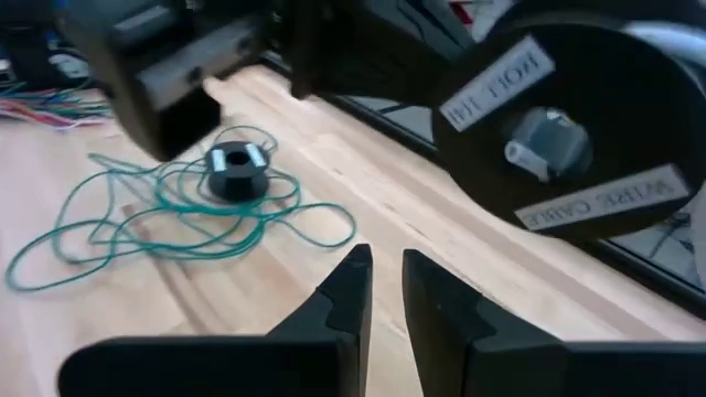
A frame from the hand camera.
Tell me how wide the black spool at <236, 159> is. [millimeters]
55 millimeters
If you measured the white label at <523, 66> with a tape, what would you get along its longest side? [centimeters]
3.0 centimeters
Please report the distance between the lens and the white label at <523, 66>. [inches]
3.4 inches
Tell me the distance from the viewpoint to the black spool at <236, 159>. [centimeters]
39.2 centimeters
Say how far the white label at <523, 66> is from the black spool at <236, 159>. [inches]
13.8 inches
